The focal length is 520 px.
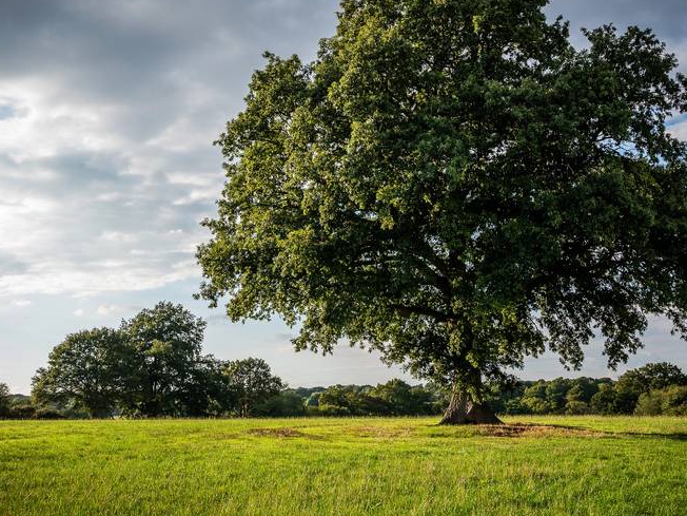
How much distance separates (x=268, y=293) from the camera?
2640 cm

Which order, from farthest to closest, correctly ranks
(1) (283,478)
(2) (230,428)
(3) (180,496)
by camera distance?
(2) (230,428)
(1) (283,478)
(3) (180,496)

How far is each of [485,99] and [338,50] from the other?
28.1ft

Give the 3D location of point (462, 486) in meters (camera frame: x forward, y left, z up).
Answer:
(10.61, -2.46, -4.72)

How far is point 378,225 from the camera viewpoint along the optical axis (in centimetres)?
2510

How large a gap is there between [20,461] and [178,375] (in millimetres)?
59901

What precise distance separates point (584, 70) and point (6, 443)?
2793 cm

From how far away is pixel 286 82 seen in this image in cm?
2775

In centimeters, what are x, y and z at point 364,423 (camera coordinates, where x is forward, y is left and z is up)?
(3446, -141, -1101)

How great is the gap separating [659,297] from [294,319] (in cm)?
1760

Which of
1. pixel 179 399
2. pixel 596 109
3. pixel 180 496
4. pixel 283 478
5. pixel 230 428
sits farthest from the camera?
pixel 179 399

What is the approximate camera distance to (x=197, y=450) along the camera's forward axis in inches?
694

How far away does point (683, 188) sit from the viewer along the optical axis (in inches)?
975

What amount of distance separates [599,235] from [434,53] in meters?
12.1

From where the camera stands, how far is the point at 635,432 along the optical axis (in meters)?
24.5

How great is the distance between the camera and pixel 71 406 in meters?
71.2

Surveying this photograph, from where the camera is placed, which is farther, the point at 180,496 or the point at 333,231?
the point at 333,231

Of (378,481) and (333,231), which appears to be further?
(333,231)

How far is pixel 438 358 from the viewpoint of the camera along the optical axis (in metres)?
30.5

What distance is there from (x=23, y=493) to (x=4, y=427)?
21.0 m

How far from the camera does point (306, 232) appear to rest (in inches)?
908

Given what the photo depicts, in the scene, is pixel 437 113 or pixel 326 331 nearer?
pixel 437 113

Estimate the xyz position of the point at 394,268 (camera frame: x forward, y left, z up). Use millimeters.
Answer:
(25012, -2507, -497)
